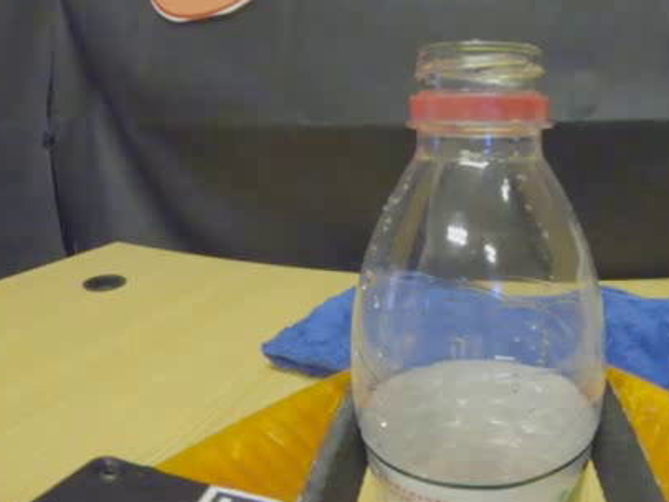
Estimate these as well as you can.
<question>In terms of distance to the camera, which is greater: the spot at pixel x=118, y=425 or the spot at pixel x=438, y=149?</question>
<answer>The spot at pixel x=118, y=425.</answer>
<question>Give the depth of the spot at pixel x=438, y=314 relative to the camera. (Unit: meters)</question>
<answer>~0.105 metres.</answer>
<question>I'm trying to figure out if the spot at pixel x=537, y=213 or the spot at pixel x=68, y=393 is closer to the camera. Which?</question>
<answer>The spot at pixel x=537, y=213.</answer>
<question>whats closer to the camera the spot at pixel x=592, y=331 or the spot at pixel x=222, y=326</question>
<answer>The spot at pixel x=592, y=331.</answer>
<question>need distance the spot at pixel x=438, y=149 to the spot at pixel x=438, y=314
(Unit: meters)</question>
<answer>~0.038 metres.</answer>
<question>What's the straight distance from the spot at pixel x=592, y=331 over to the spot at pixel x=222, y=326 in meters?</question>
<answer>~0.442 metres.</answer>
